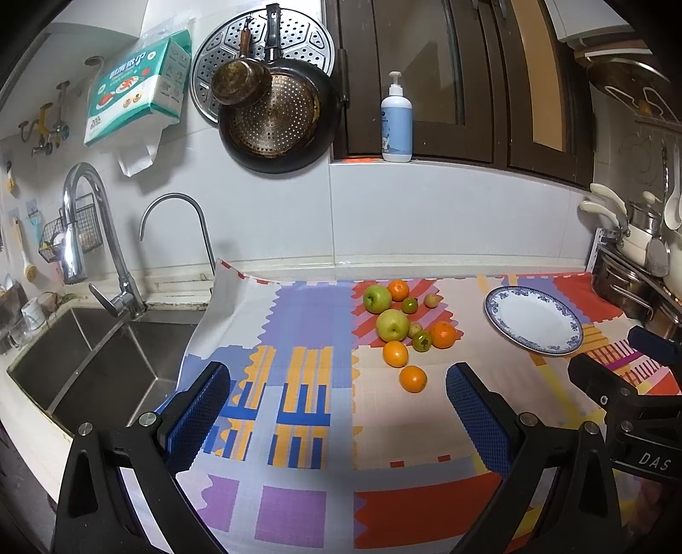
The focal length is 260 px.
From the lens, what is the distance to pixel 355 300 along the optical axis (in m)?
0.494

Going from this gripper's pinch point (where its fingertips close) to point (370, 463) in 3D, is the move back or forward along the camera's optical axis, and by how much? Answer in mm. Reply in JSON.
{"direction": "forward", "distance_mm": 89}

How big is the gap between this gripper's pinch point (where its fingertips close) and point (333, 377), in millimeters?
215

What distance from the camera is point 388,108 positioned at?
391 mm

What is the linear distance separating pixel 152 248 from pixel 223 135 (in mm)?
345

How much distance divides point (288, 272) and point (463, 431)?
432 millimetres

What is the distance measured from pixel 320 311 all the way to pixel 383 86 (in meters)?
0.480

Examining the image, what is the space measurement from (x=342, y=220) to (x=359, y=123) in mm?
212

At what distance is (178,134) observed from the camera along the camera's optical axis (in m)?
0.401

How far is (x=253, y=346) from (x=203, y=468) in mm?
212

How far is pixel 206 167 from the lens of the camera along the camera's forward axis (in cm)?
44.0

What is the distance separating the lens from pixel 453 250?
518 mm

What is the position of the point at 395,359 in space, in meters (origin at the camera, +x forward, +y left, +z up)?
(0.329, -0.075, -0.090)

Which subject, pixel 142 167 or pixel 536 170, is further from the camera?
pixel 536 170

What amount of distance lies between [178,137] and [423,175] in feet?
1.661

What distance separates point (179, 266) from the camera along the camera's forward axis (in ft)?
1.817

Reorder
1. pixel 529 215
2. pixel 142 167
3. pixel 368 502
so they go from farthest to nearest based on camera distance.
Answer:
pixel 529 215 > pixel 142 167 > pixel 368 502

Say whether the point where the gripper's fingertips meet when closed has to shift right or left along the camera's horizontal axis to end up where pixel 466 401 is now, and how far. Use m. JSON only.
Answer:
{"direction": "right", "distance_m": 0.050}

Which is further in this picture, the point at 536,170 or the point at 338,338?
the point at 536,170

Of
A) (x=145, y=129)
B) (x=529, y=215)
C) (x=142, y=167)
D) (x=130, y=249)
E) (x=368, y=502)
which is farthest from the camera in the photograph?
(x=130, y=249)

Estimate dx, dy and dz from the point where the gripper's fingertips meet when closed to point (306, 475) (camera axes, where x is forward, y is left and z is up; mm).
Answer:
(78, 31, -148)

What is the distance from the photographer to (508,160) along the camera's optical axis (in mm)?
467

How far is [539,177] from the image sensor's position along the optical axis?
0.451 meters

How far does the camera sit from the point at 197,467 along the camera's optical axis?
203mm

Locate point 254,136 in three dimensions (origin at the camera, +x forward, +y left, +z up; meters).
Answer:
(0.379, 0.144, 0.264)

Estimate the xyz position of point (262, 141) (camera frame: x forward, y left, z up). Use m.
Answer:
(0.385, 0.130, 0.254)

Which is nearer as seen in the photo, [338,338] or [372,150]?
[338,338]
